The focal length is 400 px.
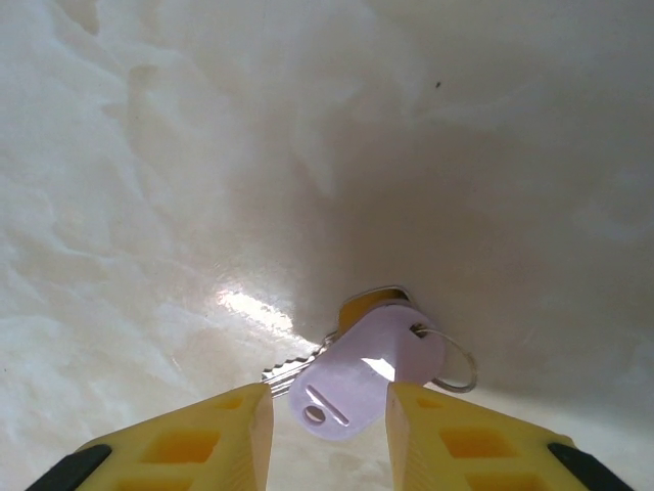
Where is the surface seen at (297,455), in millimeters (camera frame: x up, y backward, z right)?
(-63, -122, -9)

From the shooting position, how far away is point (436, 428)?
0.069 meters

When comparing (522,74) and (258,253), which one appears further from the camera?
(258,253)

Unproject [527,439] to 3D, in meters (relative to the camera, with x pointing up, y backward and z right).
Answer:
(-0.031, -0.064, 0.032)

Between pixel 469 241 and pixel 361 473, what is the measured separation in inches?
2.99

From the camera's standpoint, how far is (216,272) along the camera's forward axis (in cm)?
10.9

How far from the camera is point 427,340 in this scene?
0.095 metres

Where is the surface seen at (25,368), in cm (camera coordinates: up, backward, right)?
(-4.3, -14.4, -10.9)

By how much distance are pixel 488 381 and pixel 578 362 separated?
0.020 m

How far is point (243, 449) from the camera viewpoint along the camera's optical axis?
6.7 cm

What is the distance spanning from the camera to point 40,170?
0.114 meters

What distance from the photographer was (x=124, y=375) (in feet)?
0.430

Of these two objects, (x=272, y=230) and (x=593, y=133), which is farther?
(x=272, y=230)

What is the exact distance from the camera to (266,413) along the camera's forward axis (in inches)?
3.45

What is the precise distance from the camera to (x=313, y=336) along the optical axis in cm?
10.7

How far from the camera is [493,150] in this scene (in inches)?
3.22

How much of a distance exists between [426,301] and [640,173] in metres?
0.049

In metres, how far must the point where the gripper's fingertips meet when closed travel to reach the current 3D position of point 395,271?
0.034

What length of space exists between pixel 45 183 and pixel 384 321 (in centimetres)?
10.4

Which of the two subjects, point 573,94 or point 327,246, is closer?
point 573,94

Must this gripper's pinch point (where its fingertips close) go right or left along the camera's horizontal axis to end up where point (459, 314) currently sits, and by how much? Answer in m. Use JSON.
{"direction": "right", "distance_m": 0.030}

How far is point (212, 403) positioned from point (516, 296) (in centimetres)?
6.9

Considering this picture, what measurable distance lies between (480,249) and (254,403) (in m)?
0.058

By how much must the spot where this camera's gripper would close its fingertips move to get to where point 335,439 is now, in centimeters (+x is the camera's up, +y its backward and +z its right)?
(-1.7, -1.8, 0.2)

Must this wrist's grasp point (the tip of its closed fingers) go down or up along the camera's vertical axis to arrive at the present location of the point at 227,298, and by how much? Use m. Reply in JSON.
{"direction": "up", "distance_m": 0.022}
